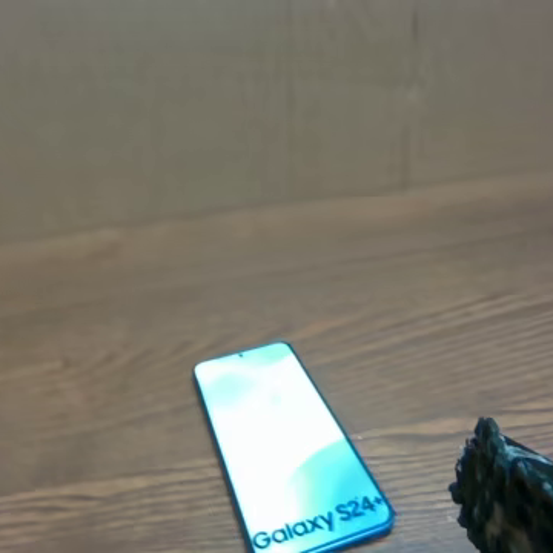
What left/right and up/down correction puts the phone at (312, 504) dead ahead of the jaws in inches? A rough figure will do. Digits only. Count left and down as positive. (-2, 6)
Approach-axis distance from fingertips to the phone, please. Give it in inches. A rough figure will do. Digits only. 4
